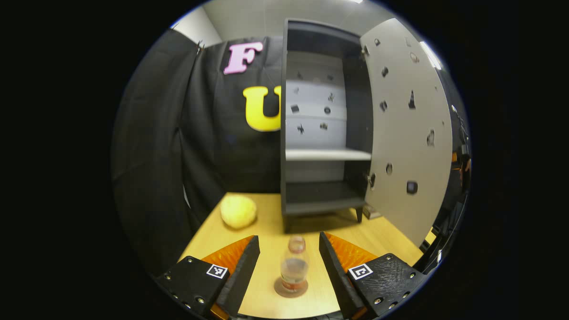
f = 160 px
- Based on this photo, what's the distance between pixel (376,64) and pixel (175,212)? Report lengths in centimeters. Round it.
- 161 cm
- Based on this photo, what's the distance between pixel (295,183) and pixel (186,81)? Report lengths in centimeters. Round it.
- 127 cm
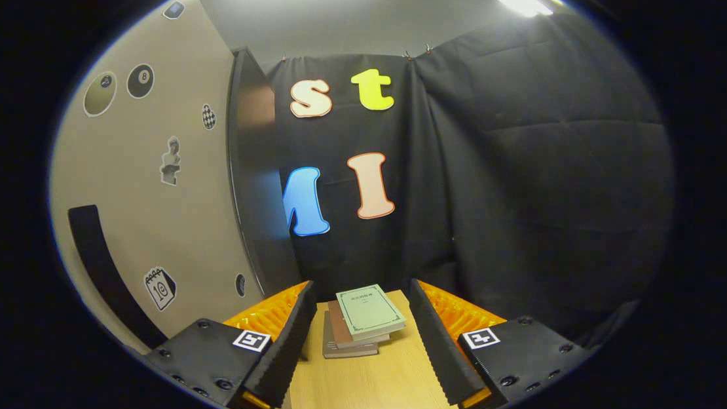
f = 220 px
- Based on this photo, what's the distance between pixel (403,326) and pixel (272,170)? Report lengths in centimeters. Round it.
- 65 cm
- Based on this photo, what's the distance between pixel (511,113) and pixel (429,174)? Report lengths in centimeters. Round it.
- 47 cm
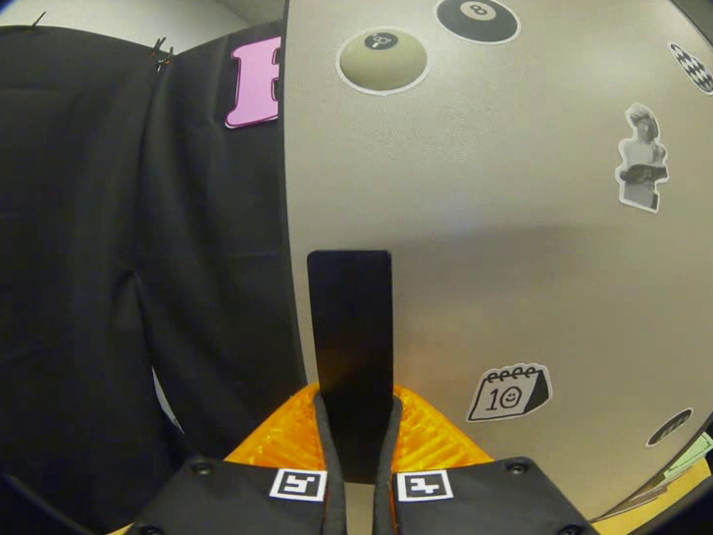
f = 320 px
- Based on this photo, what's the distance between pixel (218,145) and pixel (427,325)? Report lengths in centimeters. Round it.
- 82 cm
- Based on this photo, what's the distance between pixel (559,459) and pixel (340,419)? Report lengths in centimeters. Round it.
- 17 cm
